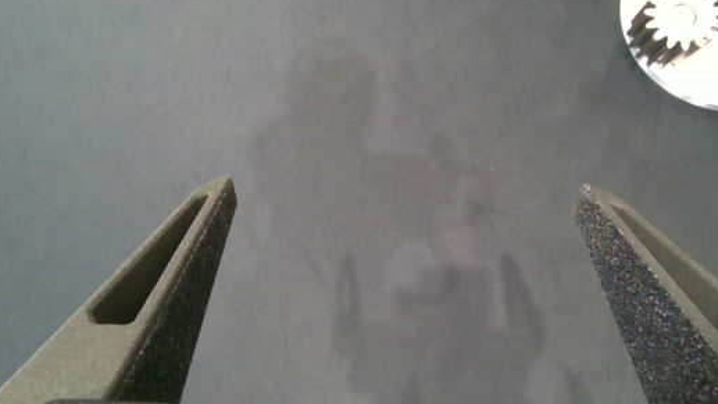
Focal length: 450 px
- depth from camera for the point at (322, 178)
- approx. 31 cm
- Would you say the point at (17, 118) lies more than 50 cm from where the camera is?
- no
- Can you tell how far the point at (607, 161) is from the camera?
- approx. 28 cm
- How much is the distance from the point at (654, 385) to the point at (17, 118)?
- approx. 43 cm
- The point at (654, 385) — depth?
- approx. 9 cm
- the depth at the point at (671, 7)?
- approx. 25 cm
- From where this photo was taken, how far away is the point at (247, 121)?
- approx. 32 cm
